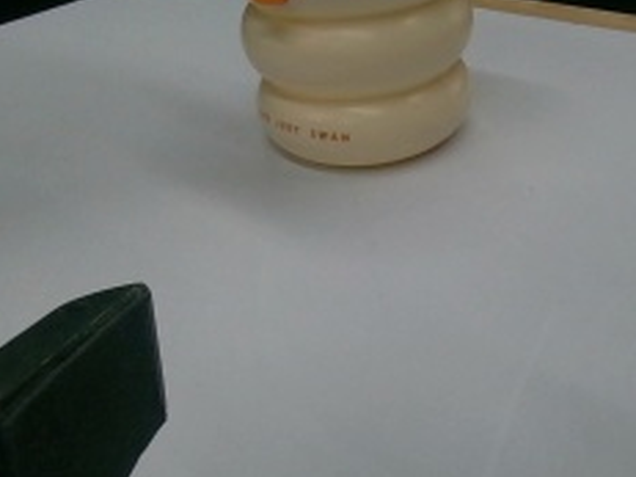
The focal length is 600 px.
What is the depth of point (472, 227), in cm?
23.5
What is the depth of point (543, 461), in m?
0.157
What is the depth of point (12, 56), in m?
0.407
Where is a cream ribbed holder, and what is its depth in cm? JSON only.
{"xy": [359, 23], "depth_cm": 22.7}
